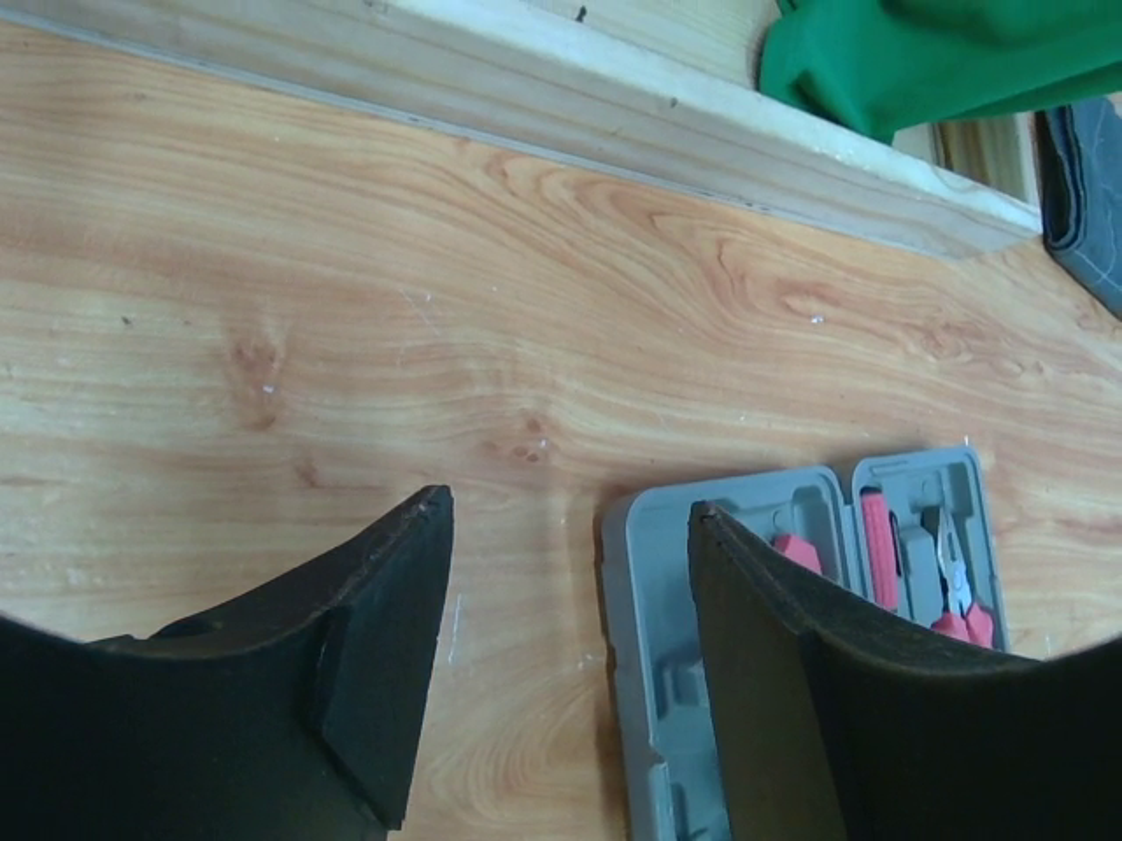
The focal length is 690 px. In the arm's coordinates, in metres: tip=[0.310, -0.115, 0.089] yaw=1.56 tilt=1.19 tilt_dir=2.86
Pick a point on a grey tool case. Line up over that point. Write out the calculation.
Grey tool case: at (675, 796)
Where the gripper would land: (427, 531)
Gap right in the picture ≈ 0.099 m
Gap up in the picture ≈ -0.088 m
Picture right, in the arm's axes = (cos(yaw), sin(yaw)) = (cos(1.56), sin(1.56)) = (0.011, 1.000)
Picture up, in the arm's axes = (-sin(yaw), cos(yaw)) = (-1.000, 0.011)
Move = gap right * picture right + gap up * picture up = 0.099 * (0.011, 1.000) + (-0.088) * (-1.000, 0.011) = (0.089, 0.098) m
Target = tip + move = (0.310, -0.115) + (0.089, 0.098) = (0.399, -0.017) m
Length of the move = sqrt(0.089^2 + 0.098^2) = 0.132 m
Already lined up (within 0.02 m)? 0.132 >= 0.02, so no
